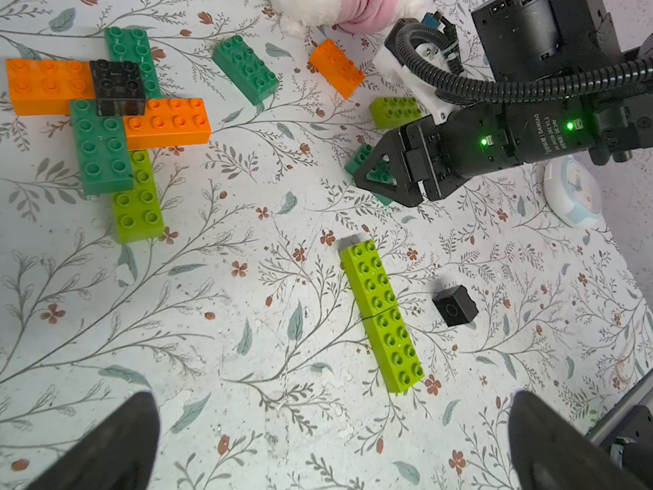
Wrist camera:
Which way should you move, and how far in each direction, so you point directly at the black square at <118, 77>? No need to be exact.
162 millimeters left, 41 millimeters up
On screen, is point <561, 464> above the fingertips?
no
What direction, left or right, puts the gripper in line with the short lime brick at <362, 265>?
right
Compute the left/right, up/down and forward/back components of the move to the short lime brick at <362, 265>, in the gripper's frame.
22 millimeters right, 121 millimeters down, 224 millimeters forward
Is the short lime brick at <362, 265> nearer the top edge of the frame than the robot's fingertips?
yes
